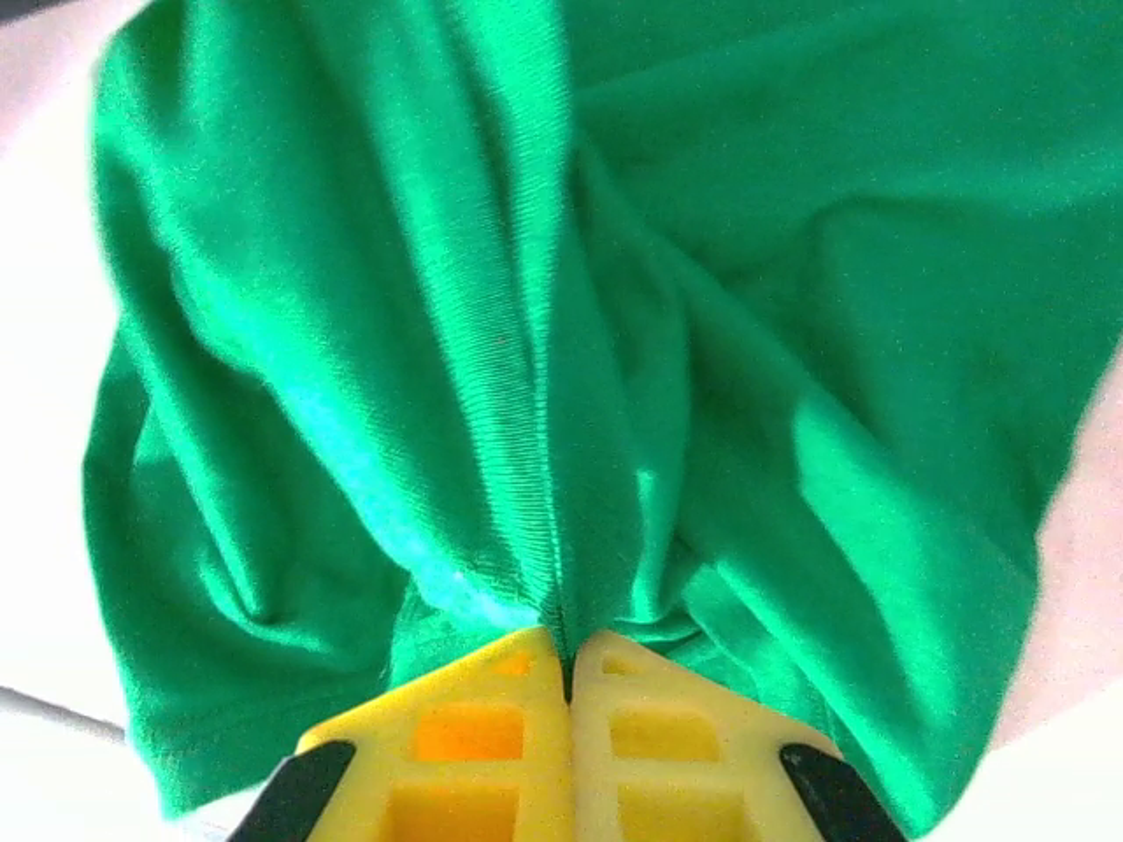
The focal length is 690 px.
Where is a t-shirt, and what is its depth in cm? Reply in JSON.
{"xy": [679, 325], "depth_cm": 18.5}
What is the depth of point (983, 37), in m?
0.20
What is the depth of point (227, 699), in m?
0.21
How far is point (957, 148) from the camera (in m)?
0.20
